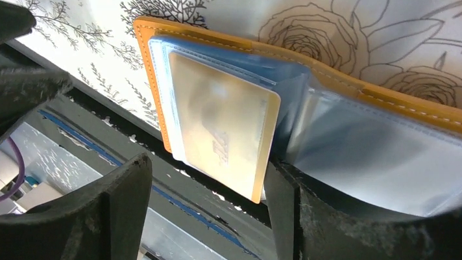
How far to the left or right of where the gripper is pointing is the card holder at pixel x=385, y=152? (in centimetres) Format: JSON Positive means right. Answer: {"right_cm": 6.6}
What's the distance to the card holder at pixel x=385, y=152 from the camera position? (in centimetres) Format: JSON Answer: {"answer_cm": 10.2}
